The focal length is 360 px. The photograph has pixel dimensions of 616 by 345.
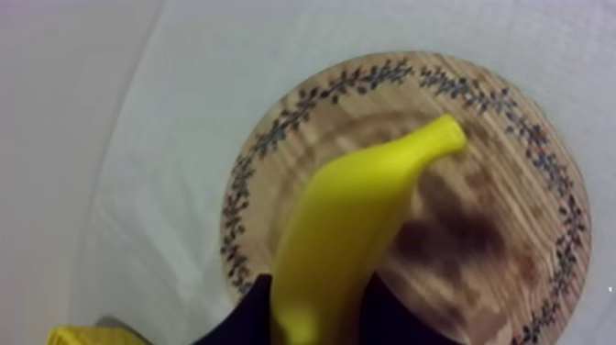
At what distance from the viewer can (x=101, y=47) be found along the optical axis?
32.4 cm

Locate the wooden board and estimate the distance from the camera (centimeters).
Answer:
(495, 229), 25.8 centimeters

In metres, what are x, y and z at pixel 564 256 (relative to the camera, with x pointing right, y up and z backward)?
(0.210, -0.066, -0.229)

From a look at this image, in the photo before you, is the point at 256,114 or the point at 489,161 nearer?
the point at 489,161

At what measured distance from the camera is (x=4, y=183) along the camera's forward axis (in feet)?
0.925

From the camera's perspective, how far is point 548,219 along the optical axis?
0.237 m

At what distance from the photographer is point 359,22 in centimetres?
30.4

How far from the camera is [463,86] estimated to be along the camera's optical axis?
268 mm

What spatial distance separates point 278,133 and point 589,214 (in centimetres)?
28.9

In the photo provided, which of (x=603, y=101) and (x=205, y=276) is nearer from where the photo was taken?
(x=603, y=101)

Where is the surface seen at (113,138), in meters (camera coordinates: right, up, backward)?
(-0.242, 0.047, -0.393)

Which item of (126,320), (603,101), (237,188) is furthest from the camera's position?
(126,320)

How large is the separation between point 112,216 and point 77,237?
0.198 ft

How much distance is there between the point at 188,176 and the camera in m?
0.374

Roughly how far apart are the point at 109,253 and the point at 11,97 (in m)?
0.255

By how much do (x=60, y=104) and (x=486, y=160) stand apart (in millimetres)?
421

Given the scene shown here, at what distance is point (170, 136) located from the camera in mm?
386

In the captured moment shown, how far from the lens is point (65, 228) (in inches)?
14.95

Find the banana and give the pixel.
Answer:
[357,229]
